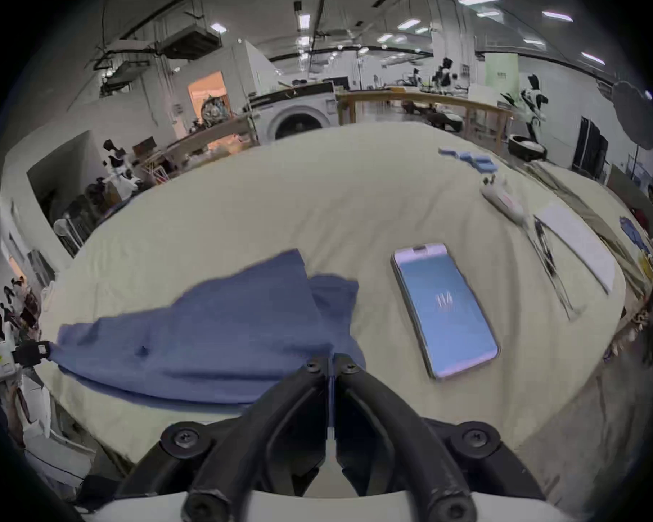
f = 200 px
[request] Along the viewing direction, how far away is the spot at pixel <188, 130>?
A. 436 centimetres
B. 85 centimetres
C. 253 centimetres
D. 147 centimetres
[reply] A.
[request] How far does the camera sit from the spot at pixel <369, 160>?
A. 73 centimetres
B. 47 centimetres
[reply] B.
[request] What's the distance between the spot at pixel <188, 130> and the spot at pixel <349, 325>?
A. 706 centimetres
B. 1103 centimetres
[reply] A.
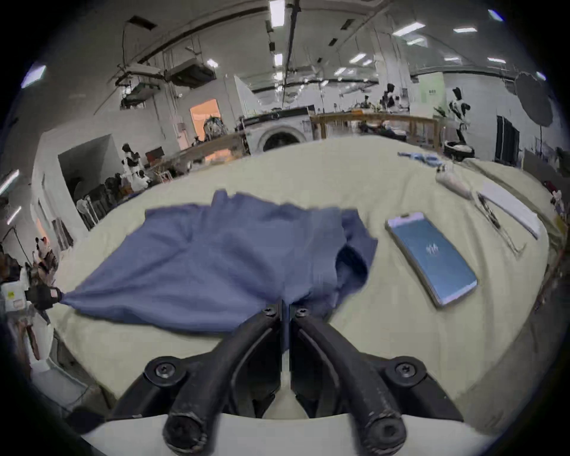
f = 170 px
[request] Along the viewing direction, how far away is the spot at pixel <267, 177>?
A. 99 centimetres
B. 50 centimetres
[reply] B.
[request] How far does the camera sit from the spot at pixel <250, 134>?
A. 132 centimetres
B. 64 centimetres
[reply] A.
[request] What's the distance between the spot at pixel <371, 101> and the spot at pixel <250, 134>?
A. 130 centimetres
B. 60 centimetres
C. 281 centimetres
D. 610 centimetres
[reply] D.
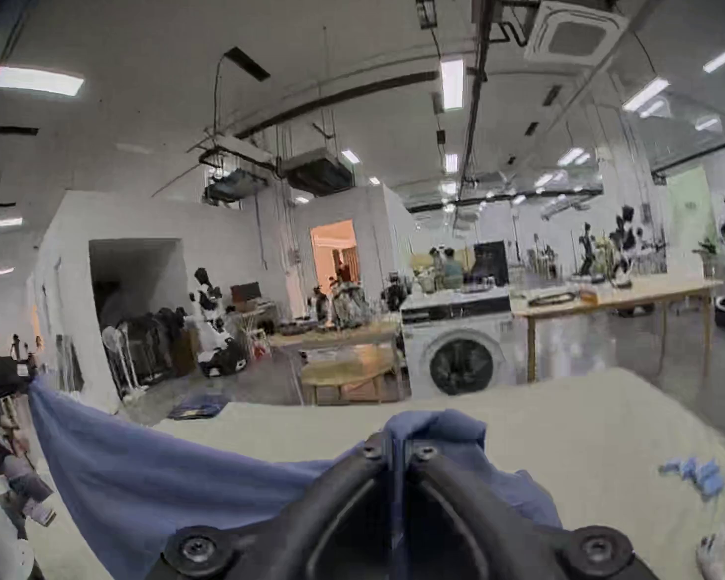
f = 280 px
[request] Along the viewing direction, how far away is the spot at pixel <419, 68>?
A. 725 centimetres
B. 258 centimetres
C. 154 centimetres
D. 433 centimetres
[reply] D.
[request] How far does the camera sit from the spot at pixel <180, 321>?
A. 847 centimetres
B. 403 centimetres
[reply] B.
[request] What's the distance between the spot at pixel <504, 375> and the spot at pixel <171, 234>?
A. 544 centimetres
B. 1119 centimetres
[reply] A.
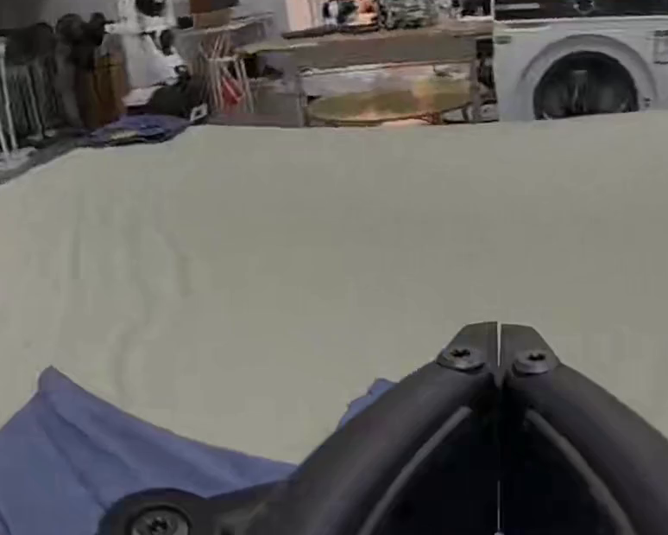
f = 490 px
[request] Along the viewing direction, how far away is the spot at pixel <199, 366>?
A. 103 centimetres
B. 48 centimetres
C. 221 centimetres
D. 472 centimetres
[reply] B.
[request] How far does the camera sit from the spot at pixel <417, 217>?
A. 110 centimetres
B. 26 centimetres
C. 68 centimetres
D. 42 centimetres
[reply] C.
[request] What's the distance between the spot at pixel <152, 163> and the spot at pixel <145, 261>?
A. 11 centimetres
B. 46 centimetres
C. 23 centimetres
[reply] B.
